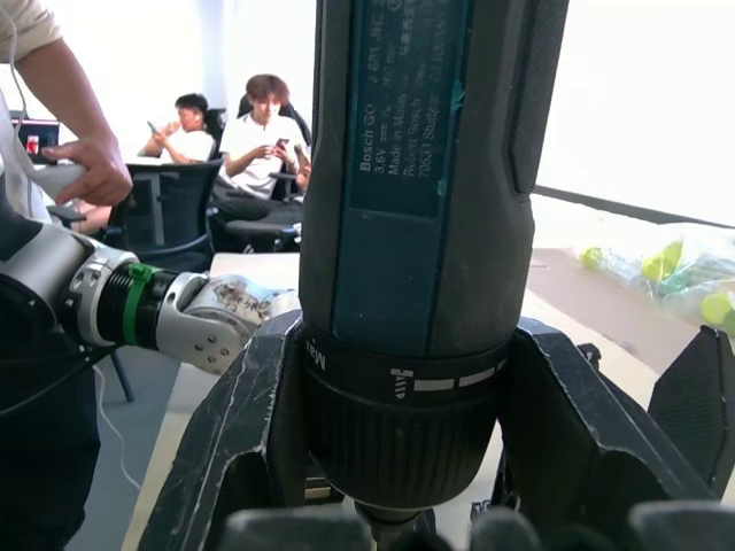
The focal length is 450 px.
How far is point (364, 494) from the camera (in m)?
0.082
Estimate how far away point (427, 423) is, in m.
0.072
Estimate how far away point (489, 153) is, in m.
0.061
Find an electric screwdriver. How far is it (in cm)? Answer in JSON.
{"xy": [432, 109], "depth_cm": 5.9}
